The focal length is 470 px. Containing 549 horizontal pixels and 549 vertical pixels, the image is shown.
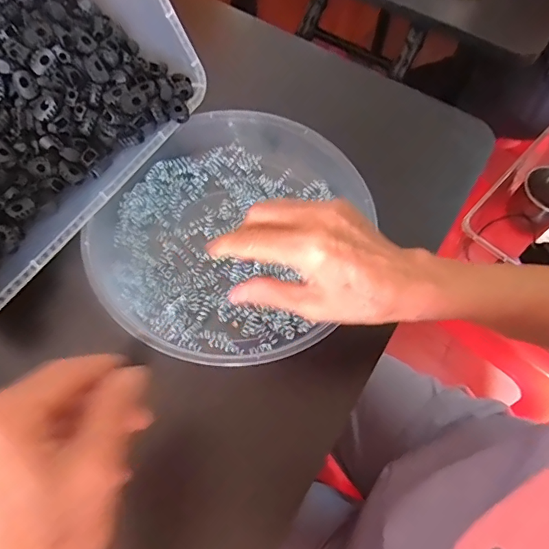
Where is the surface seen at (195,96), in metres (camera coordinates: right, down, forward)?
(-0.072, -0.163, 0.429)

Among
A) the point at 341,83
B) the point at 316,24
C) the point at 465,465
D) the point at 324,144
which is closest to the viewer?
the point at 465,465

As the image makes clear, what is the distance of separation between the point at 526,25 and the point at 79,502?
64.6 cm

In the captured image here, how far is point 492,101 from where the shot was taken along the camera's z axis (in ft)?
2.647

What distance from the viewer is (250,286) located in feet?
0.991

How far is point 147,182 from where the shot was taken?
0.428 m

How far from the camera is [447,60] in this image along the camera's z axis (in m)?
0.781

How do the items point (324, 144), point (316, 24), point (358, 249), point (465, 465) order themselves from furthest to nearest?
point (316, 24) > point (324, 144) > point (465, 465) > point (358, 249)

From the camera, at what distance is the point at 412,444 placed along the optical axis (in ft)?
1.659

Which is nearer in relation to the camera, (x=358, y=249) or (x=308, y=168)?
(x=358, y=249)

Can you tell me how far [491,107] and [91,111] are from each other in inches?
27.69

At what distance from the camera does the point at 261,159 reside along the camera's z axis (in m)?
0.449

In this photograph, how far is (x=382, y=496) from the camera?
409 mm

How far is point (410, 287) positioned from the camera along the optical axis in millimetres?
292

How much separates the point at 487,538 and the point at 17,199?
39.3 centimetres

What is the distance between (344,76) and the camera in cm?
53.6

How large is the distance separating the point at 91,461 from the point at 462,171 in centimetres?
43.0

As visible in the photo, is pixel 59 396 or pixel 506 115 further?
pixel 506 115

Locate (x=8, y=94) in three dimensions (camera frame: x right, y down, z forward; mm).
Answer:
(-215, -146, 379)

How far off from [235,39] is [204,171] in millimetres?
230

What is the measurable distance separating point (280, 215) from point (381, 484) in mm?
278

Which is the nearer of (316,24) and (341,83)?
(341,83)

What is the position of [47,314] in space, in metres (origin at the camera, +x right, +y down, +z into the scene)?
(-0.214, 0.038, 0.442)
